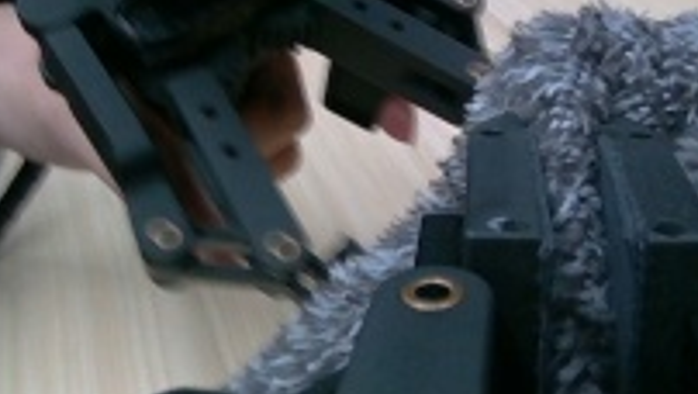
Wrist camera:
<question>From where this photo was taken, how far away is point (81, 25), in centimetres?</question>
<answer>approximately 17.2 centimetres</answer>
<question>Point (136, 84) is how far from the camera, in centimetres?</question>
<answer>approximately 17.8 centimetres</answer>
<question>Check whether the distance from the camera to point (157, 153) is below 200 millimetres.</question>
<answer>yes</answer>
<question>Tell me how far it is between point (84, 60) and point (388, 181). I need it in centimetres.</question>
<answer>approximately 20.4 centimetres</answer>
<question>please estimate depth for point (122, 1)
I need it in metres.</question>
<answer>approximately 0.170 metres</answer>
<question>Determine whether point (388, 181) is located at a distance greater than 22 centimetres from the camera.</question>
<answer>yes</answer>
